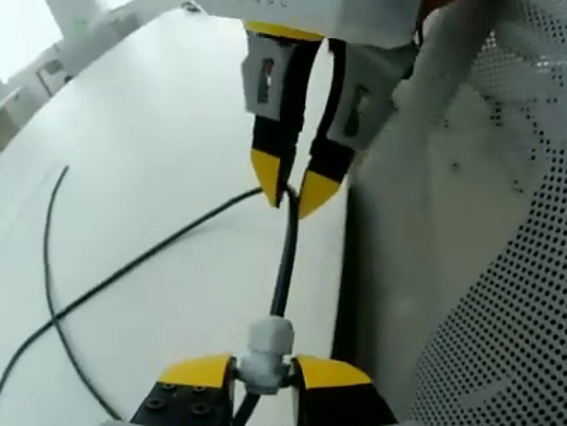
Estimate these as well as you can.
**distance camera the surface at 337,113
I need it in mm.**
Around 136 millimetres.

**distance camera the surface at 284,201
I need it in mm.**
Around 296 millimetres.

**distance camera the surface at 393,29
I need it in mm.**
Around 73 millimetres.

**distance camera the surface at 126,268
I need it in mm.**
Around 277 millimetres.

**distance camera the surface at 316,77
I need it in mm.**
Around 459 millimetres.

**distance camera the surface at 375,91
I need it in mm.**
Around 121 millimetres.

